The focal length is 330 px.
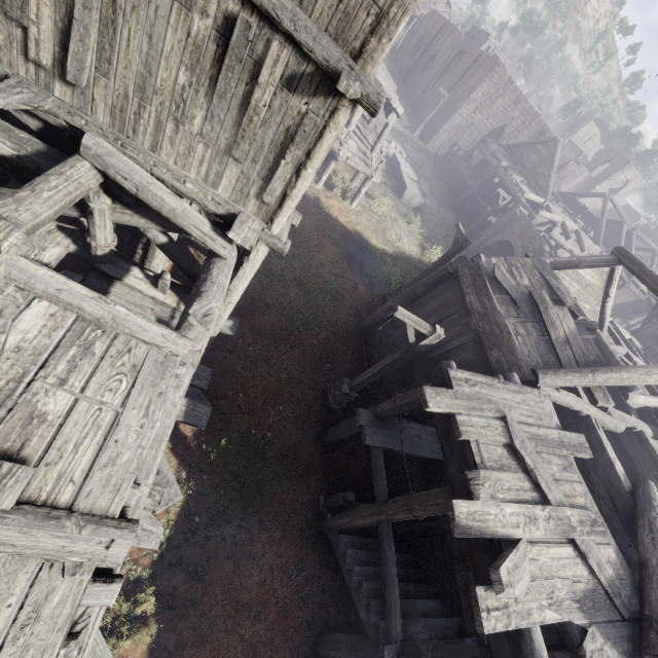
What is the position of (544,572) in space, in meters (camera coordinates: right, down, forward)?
(3.26, 3.68, 4.98)

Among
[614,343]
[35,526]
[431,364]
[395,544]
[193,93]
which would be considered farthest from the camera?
[614,343]

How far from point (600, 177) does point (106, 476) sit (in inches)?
2916

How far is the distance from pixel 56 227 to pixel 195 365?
4.85m

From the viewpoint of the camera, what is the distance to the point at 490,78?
32.0m

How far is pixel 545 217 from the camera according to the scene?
2406cm

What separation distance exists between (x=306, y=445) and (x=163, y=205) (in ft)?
24.5

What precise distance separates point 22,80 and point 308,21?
13.3 feet

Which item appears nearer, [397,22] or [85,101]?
[397,22]

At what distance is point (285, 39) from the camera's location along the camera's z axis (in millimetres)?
4180

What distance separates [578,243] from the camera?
89.4 ft

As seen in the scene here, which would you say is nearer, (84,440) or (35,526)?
(35,526)

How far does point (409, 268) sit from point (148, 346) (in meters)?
17.7

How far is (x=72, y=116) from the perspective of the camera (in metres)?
4.87

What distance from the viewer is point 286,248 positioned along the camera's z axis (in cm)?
640

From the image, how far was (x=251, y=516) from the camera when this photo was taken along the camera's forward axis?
8.05 m

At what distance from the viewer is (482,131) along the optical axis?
35.8 m

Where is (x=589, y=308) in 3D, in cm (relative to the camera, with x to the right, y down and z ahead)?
(1038, -80, 1310)

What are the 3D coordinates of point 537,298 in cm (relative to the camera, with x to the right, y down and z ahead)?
(598, -87, 945)

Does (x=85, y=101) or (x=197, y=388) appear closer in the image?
(x=85, y=101)

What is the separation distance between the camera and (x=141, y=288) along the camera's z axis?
23.8ft

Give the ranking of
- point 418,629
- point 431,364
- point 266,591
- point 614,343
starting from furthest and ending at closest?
1. point 614,343
2. point 431,364
3. point 266,591
4. point 418,629

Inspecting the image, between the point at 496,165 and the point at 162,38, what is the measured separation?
3022cm
